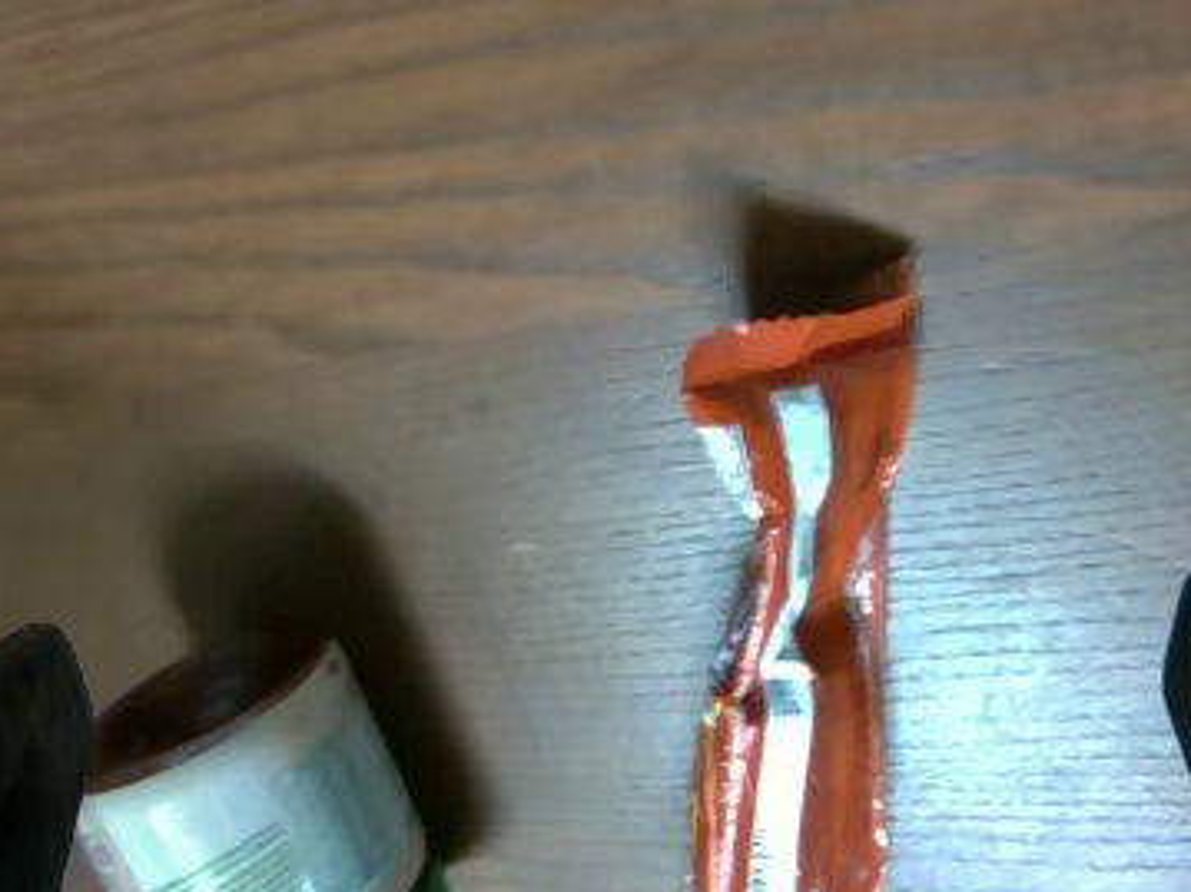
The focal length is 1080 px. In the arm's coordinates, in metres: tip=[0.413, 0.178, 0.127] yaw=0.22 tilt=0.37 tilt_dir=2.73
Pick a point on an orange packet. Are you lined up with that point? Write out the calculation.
Orange packet: at (794, 382)
Where the gripper would land: (784, 360)
Error right in the picture ~ 0.002 m
Error up in the picture ~ -0.004 m
Picture right, in the arm's axes = (cos(yaw), sin(yaw)) = (cos(0.22), sin(0.22)) = (0.976, 0.218)
Picture up, in the arm's axes = (-sin(yaw), cos(yaw)) = (-0.218, 0.976)
Move = error right * picture right + error up * picture up = 0.002 * (0.976, 0.218) + (-0.004) * (-0.218, 0.976) = (0.003, -0.003) m
Target = tip + move = (0.413, 0.178) + (0.003, -0.003) = (0.416, 0.175) m
Length of the move = sqrt(0.003**2 + (-0.003)**2) = 0.004 m
Lined up (within 0.02 m)? 0.004 < 0.02, so yes
